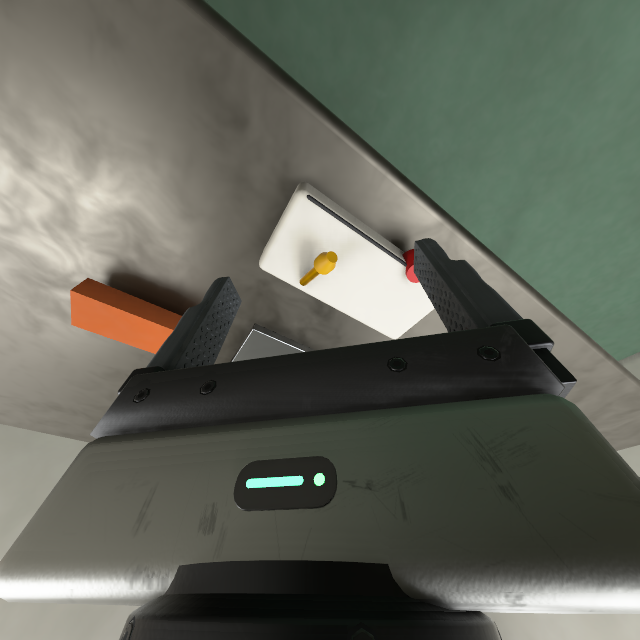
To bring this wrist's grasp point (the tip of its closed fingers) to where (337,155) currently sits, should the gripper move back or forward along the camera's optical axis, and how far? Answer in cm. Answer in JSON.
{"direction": "forward", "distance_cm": 9.4}

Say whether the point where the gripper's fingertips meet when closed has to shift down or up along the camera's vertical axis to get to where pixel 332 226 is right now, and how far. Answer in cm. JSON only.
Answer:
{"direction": "up", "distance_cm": 6.6}

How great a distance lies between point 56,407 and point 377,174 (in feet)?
2.763

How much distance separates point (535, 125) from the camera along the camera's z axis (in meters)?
0.885

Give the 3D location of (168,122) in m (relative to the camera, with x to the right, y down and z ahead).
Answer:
(-0.142, -0.186, 0.229)

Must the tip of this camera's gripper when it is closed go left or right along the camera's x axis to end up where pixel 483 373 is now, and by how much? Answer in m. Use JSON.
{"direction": "right", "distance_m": 0.035}

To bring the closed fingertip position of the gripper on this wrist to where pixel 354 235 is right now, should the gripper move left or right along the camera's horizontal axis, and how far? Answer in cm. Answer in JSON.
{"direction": "right", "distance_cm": 3.5}

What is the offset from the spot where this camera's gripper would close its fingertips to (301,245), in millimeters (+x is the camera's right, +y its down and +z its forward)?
(-20, -51, 110)

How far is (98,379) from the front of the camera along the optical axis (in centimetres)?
50.3

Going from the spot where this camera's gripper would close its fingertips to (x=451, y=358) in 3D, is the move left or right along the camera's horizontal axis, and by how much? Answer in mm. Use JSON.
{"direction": "right", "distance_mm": 31}

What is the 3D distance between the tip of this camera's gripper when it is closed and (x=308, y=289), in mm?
147

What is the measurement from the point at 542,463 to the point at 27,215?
18.78 inches

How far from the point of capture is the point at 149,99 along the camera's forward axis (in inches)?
8.62

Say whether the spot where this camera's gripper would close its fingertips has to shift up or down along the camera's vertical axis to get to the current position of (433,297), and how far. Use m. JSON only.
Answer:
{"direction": "down", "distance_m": 0.018}

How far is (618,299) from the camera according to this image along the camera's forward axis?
137.9 cm

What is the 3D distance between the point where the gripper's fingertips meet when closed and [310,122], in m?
0.174

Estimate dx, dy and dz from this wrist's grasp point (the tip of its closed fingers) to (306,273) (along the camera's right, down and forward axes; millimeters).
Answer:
(-15, -24, 125)

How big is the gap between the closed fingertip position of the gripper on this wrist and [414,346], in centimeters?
9.7

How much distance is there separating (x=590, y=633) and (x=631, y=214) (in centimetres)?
225.2

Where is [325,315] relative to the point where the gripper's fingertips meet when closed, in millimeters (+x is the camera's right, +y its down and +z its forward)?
(8, 21, 231)
